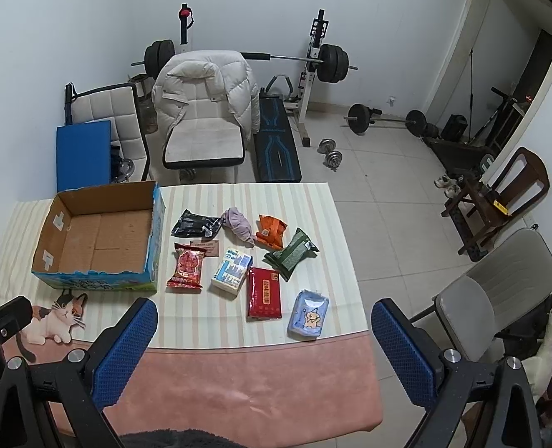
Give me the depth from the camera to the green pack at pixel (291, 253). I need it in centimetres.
61.8 cm

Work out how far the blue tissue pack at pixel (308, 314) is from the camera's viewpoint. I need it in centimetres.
54.5 cm

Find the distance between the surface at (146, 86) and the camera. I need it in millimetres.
1648 mm

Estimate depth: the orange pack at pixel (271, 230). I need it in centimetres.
63.7 cm

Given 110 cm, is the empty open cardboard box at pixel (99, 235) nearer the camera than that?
yes

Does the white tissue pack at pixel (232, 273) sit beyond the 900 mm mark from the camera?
no

